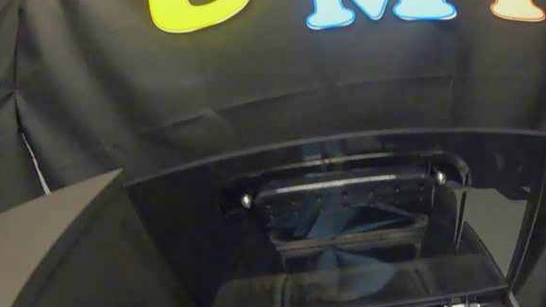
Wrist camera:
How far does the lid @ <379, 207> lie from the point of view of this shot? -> About 23.0 centimeters
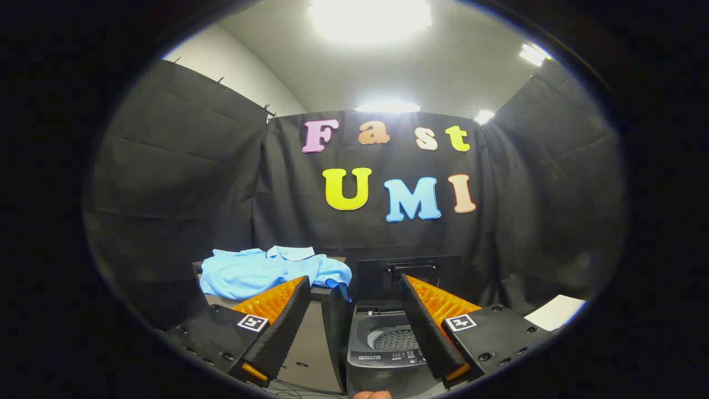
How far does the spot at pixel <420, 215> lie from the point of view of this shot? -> About 107.8 centimeters
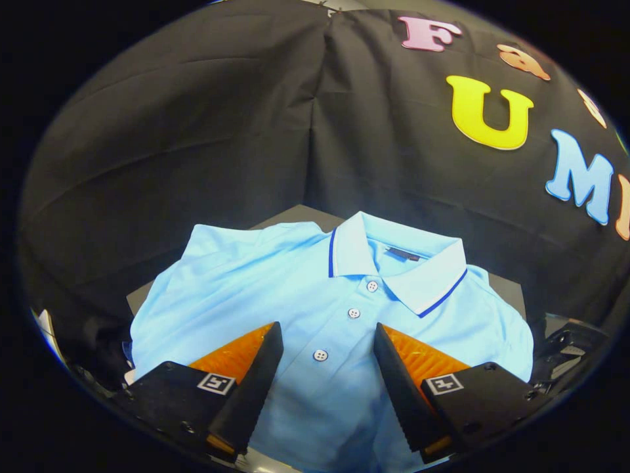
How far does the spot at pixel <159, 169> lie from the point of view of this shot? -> About 42.7 centimeters
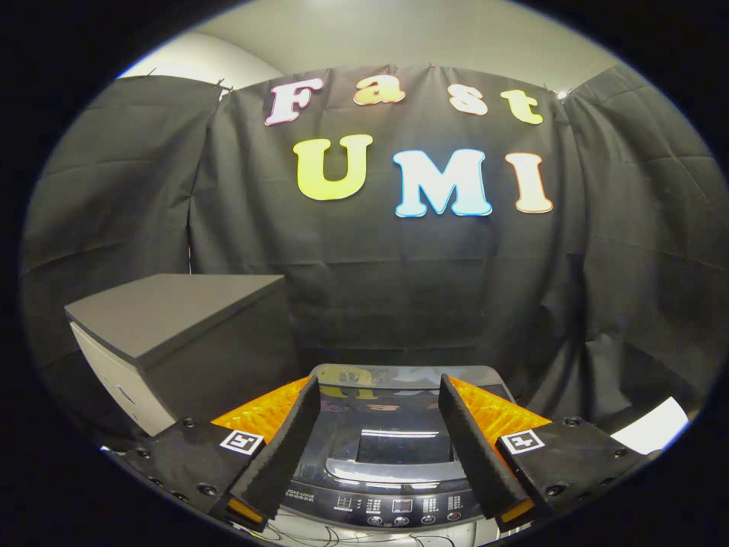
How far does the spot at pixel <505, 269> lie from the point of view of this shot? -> About 82.1 centimeters
